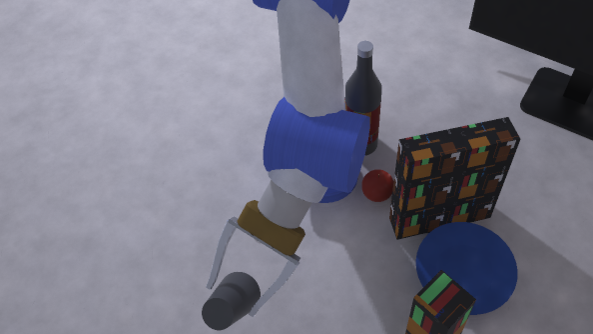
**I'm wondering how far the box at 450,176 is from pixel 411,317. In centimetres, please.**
26

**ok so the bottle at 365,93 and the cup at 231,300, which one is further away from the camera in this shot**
bottle

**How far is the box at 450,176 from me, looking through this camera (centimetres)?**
108

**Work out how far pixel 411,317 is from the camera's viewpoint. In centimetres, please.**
100

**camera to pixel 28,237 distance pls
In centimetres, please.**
129

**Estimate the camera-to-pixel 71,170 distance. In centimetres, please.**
139

